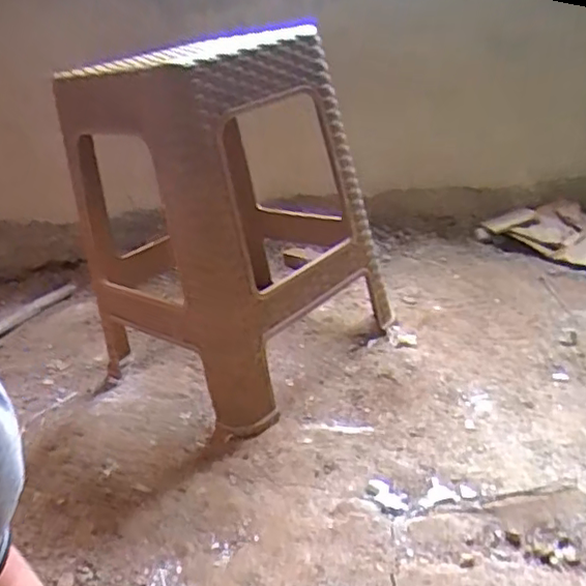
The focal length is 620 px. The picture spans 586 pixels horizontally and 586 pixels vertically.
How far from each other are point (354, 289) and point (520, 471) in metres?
0.502

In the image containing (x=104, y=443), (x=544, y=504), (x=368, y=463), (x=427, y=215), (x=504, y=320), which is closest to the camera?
(x=544, y=504)

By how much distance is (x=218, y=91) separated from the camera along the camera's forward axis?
70.7 cm

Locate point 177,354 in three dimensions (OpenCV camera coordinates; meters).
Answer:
(-0.196, 0.104, 1.059)

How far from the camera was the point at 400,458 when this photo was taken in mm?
761

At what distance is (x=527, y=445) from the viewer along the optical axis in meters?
0.757

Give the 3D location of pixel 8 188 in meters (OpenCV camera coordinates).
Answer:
(-0.707, -0.259, 1.555)

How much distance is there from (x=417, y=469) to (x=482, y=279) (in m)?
0.557

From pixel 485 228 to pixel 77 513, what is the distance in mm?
997

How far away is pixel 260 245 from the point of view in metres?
1.189

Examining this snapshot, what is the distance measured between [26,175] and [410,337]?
1048mm

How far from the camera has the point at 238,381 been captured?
82.3 centimetres

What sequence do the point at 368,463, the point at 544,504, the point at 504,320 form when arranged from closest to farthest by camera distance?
the point at 544,504, the point at 368,463, the point at 504,320

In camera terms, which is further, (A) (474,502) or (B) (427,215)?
(B) (427,215)

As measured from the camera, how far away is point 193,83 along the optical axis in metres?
0.685

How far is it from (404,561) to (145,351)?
0.634m

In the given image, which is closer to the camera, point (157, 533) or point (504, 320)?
point (157, 533)

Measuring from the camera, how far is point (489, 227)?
1.369 meters

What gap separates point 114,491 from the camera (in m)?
0.792

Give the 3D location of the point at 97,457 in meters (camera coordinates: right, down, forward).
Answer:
(-0.264, 0.222, 0.844)

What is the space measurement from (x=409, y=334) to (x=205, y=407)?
334mm

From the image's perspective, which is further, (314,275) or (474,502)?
(314,275)

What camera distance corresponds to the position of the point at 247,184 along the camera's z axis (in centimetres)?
109.7
